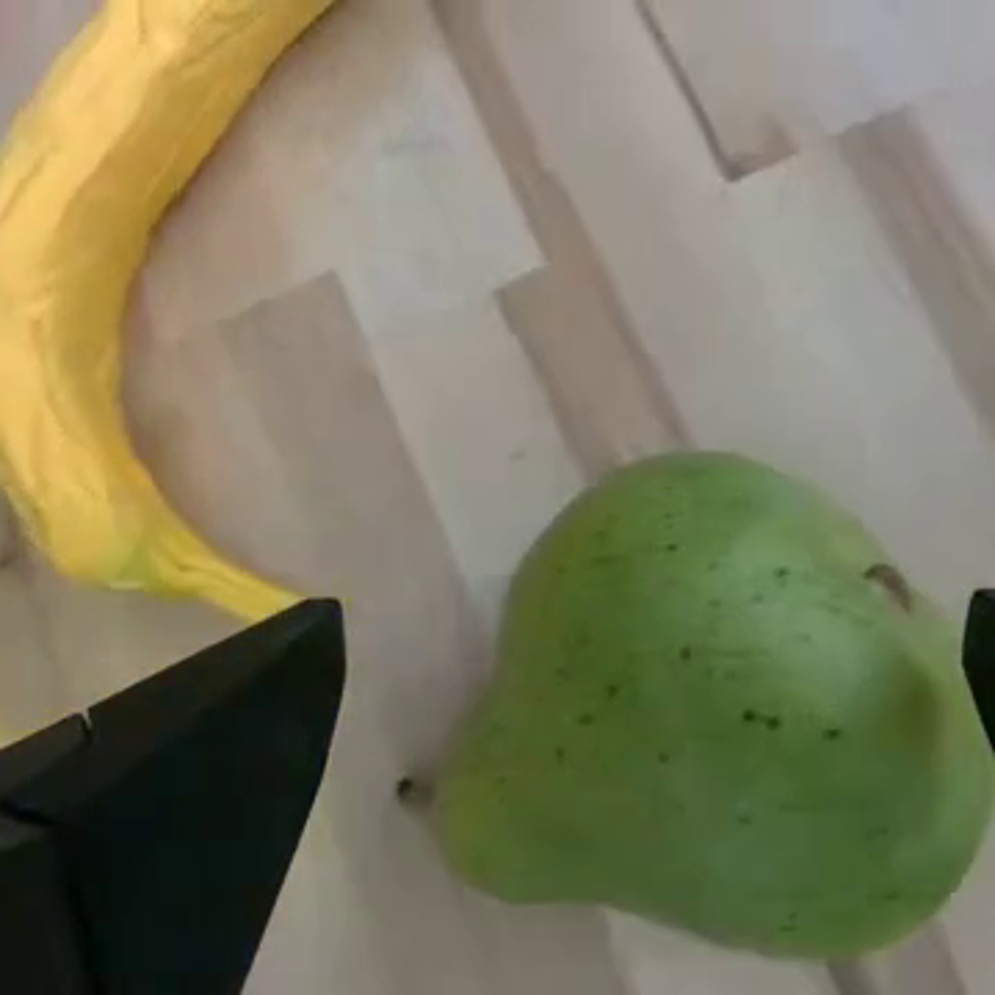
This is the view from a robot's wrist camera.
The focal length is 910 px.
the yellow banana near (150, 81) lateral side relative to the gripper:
Left.
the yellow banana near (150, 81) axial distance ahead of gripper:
101 millimetres.
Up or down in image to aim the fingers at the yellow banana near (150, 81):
Up.
